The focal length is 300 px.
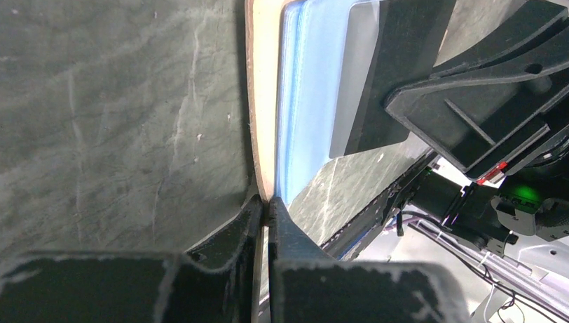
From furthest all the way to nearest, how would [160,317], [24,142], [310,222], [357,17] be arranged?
[310,222] > [357,17] > [24,142] > [160,317]

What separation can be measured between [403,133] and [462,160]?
0.125 feet

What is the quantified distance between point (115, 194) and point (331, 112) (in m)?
0.106

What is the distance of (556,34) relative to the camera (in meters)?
0.173

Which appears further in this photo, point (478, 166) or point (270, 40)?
point (478, 166)

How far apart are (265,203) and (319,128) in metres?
0.049

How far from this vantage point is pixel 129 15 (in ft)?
0.229

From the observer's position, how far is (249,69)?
10.4 centimetres

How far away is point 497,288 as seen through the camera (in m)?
0.721

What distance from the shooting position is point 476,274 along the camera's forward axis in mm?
739

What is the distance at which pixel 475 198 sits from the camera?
1.400ft

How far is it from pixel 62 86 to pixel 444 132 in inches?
7.25

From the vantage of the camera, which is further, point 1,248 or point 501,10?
point 501,10

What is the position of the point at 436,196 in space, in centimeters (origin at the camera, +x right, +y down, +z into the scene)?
(22.6, 5.3, 45.0)

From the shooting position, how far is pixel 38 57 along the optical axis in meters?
0.061

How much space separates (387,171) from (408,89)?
0.197m

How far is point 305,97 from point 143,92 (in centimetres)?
7.1

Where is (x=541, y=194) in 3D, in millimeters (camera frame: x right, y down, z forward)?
(225, 29, 265)

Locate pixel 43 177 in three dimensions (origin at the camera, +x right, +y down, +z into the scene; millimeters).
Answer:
(-59, 4, 72)

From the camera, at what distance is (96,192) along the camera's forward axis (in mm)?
85

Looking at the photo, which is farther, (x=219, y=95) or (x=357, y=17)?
(x=357, y=17)

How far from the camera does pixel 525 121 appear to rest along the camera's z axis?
0.173m

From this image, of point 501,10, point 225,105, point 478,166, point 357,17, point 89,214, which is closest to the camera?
point 89,214
